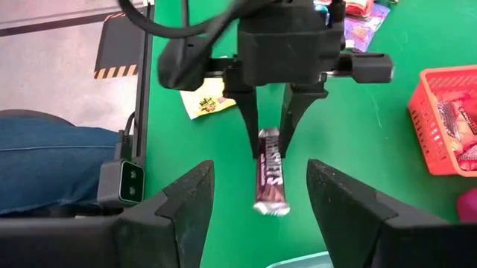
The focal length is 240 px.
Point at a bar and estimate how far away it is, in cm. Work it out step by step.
Location: (269, 179)
Opposite edges: (271, 128), (271, 214)
Size in pixels = 214 - 128 = 86 px
Physical size ≈ 8.5 cm
Depth = focal length × physical size / size in pixels = 240 × 8.5 / 86 = 23.7 cm
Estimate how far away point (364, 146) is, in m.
0.286
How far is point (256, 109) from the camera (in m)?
0.212
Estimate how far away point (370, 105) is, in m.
0.304
